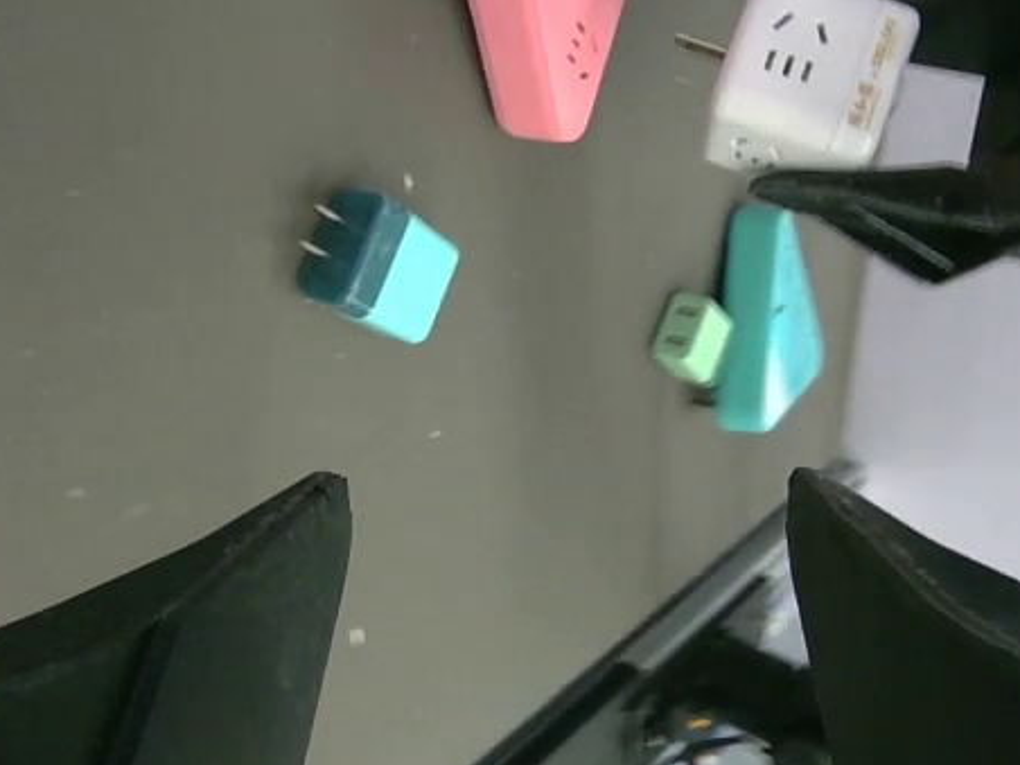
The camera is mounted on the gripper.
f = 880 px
If the image were rotated 180 degrees, which side of the teal plug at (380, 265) would the white cube socket be on, left or right?
1. left 2. right
1. left
Of the white cube socket and the teal plug, how many sit further right in the photo than the teal plug: one or none?
1. none 2. one
2. one
